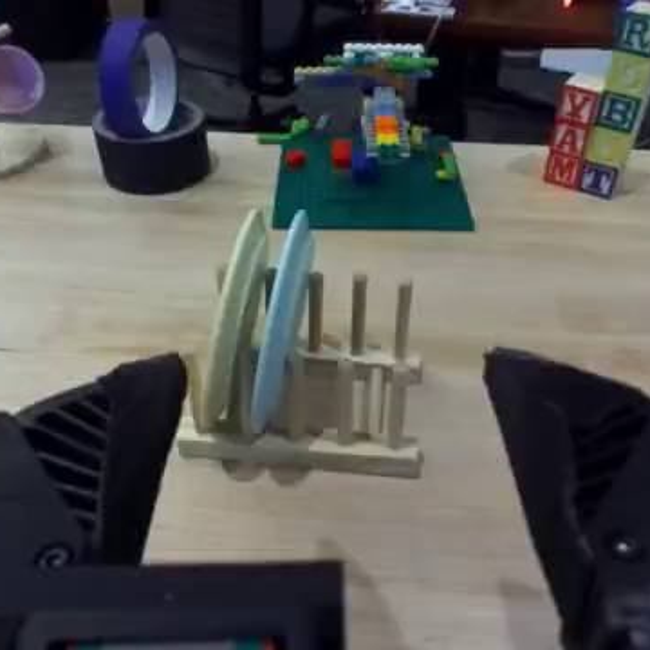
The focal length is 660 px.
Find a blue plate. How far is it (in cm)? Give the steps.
Position in the image: (297, 259)
Opposite edges: (260, 431), (305, 214)
Span in the image = sqrt((305 - 260)^2 + (431 - 214)^2) = 222 px
Physical span: about 10.6 cm
Depth = focal length * physical span / span in the image = 660 * 10.6 / 222 = 31.5 cm
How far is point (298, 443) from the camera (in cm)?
34.1
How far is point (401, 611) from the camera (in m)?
0.292
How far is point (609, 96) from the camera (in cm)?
51.5
